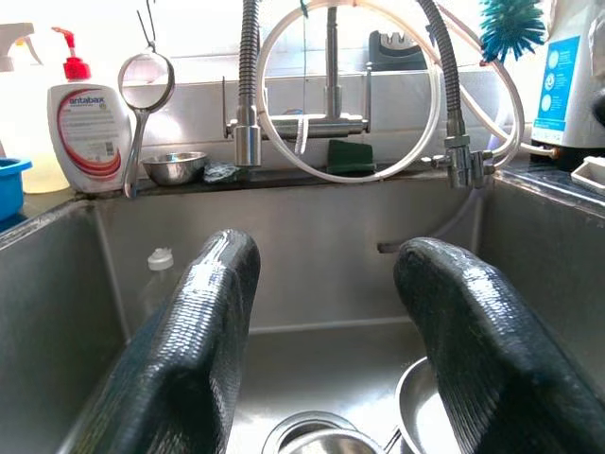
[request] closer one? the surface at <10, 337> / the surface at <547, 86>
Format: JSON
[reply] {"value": "surface at <10, 337>"}
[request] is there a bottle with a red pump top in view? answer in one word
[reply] yes
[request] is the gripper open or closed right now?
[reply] it's open
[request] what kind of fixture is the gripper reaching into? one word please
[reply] sink
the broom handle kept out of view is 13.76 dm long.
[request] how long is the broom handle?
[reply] the broom handle is 13.76 dm long.
